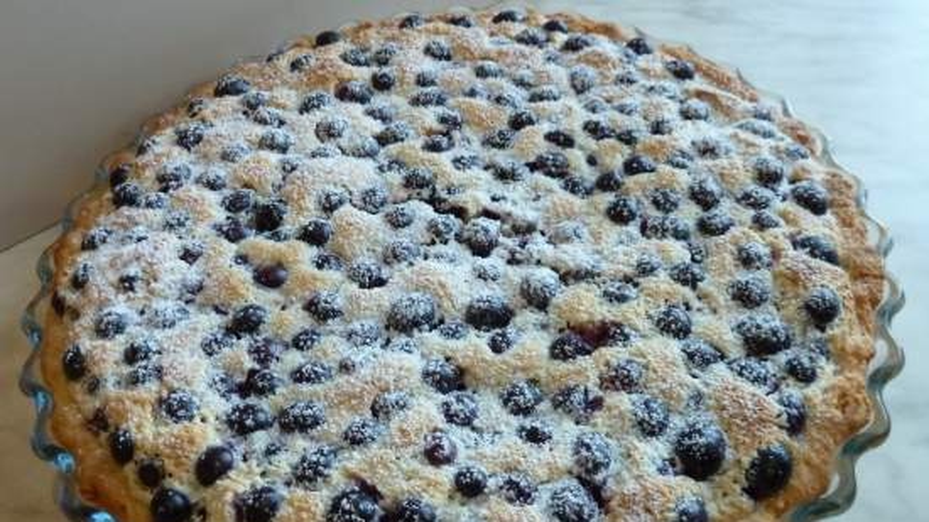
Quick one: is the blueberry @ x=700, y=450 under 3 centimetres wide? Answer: yes
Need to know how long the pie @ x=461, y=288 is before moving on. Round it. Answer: 26 centimetres.
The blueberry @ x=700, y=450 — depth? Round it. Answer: About 51 centimetres from the camera.
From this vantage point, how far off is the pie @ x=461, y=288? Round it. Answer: It's 55 centimetres away.
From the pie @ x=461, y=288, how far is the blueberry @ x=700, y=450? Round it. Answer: That's roughly 9 centimetres.
